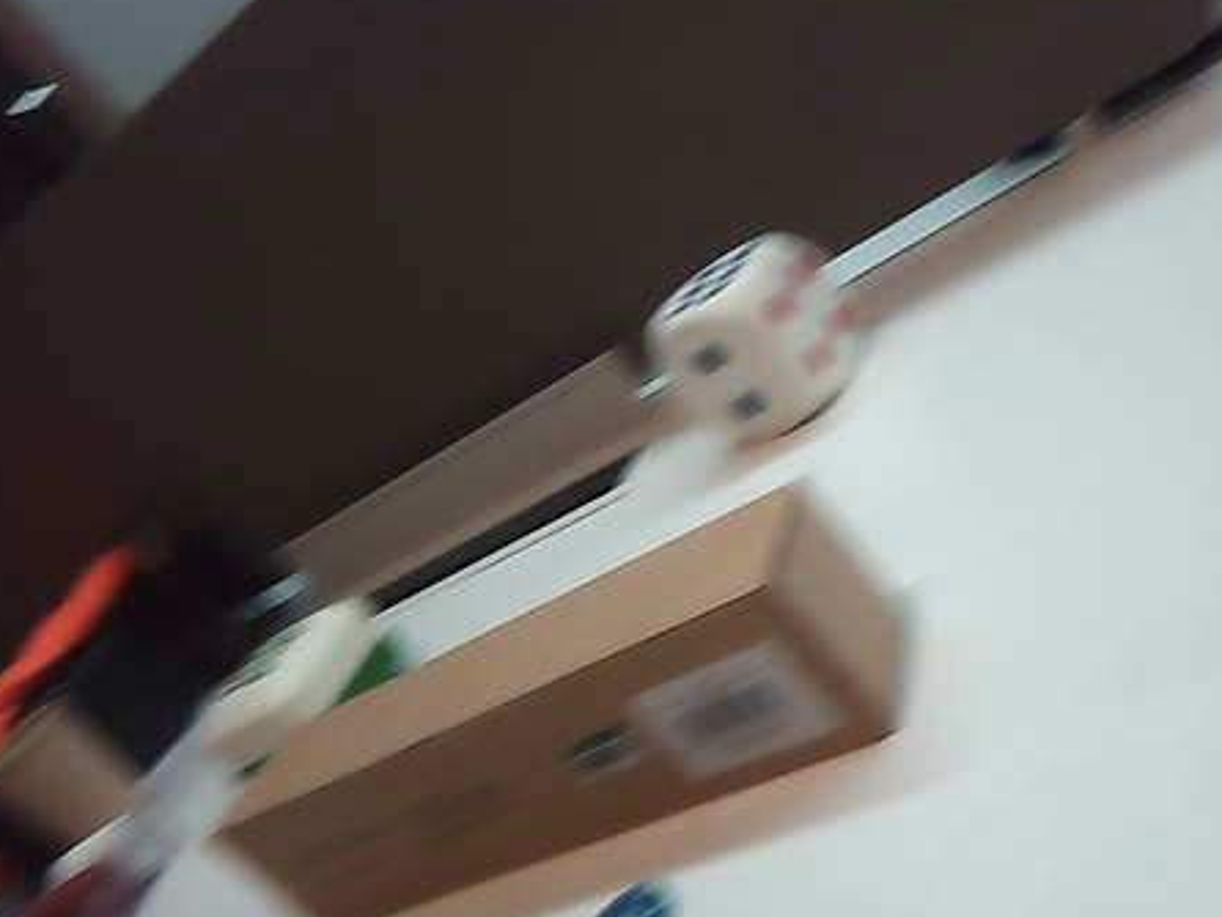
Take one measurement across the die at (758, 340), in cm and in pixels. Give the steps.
True span ≈ 10.4 cm
Endpoints: (677, 392), (839, 289)
Apparent span = √((839 − 677)² + (392 − 289)²) = 192 px
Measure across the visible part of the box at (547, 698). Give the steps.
True span ≈ 8.6 cm
Endpoints: (511, 624), (614, 833)
Apparent span = √((614 − 511)² + (833 − 624)²) = 233 px
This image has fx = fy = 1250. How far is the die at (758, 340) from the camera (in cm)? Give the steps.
Distance from the camera = focal length × true span / apparent span = 1250 × 10.4 / 192 = 67.7 cm
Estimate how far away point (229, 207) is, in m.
0.837
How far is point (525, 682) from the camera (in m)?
0.422
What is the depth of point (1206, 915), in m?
0.271
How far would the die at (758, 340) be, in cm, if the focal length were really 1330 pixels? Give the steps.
Distance from the camera = focal length × true span / apparent span = 1330 × 10.4 / 192 = 72.0 cm
